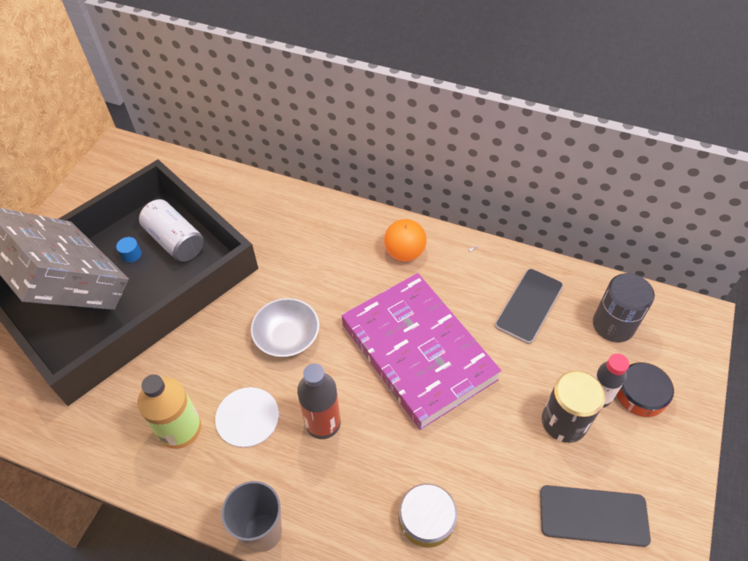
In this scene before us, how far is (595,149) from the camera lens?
116.6cm

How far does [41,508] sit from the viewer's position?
5.514 feet

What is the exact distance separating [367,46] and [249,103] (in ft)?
6.328

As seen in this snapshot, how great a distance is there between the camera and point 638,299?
3.584 ft

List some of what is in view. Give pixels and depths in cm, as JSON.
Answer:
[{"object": "book", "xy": [420, 350], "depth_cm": 113.0}]

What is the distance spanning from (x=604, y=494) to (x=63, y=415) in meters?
0.863

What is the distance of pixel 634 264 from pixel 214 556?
134.9 cm

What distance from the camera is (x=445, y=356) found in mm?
1123

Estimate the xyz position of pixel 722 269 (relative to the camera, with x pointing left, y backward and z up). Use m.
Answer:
(-0.654, -1.275, 0.020)

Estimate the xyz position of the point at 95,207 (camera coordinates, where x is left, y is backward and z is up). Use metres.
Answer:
(0.526, -1.280, 0.139)

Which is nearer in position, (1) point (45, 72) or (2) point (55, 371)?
(2) point (55, 371)

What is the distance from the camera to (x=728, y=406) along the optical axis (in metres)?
2.108

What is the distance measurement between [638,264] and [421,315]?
19.06 inches

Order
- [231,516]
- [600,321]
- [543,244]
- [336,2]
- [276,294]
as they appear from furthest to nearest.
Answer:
[336,2]
[543,244]
[276,294]
[600,321]
[231,516]

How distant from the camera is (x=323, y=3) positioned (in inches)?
132.86

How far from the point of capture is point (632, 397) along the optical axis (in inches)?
42.34

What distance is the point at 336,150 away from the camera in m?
1.413

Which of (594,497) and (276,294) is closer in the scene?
(594,497)
